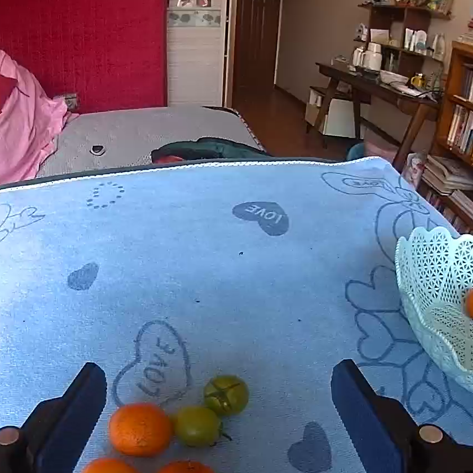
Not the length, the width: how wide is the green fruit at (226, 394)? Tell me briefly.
Roughly 2.8cm.
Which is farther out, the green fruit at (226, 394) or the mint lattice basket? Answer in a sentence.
The more distant is the mint lattice basket.
